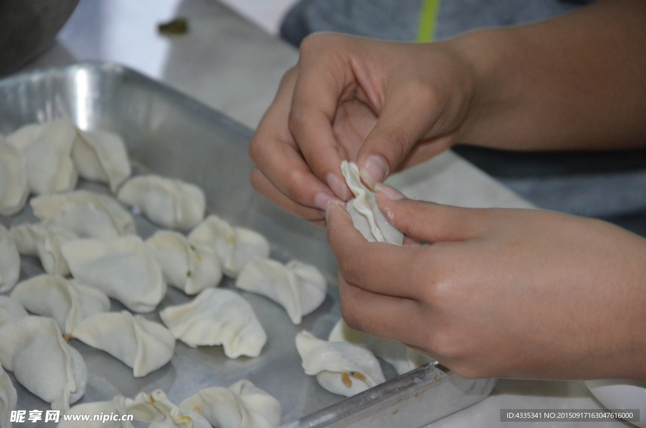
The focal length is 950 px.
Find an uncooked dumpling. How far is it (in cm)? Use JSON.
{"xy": [217, 323], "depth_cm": 55.0}
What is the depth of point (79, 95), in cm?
70.2
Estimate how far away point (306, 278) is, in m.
0.591
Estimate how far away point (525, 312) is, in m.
0.428
